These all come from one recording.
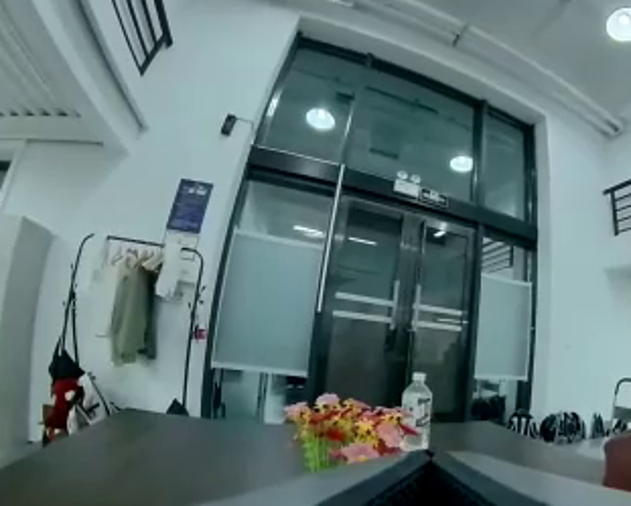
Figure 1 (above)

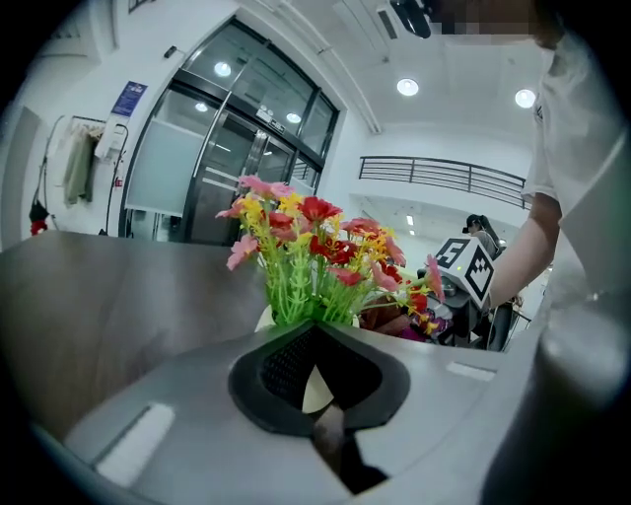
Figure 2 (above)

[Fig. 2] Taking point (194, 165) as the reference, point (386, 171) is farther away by 2.18 m.
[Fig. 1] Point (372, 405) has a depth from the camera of 2.74 m.
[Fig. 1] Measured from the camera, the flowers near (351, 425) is 0.32 m away.
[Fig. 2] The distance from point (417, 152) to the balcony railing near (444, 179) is 1.09 m.
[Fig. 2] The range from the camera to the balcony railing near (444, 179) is 2.89 m.
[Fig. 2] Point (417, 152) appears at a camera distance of 3.25 m.
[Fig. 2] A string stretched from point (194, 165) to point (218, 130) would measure 0.67 m.
